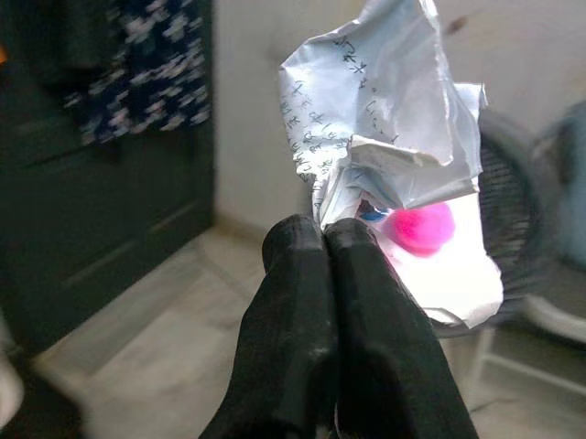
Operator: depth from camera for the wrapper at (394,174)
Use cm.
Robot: I'd say 10.9 cm.
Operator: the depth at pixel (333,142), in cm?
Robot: 12.6 cm or so.
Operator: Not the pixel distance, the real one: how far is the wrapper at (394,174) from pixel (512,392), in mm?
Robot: The distance is about 1105 mm.
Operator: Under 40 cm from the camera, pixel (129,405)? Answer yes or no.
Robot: no
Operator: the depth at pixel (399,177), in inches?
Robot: 4.3 in, roughly.
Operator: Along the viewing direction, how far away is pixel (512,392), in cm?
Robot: The camera is 95.3 cm from pixel (512,392).
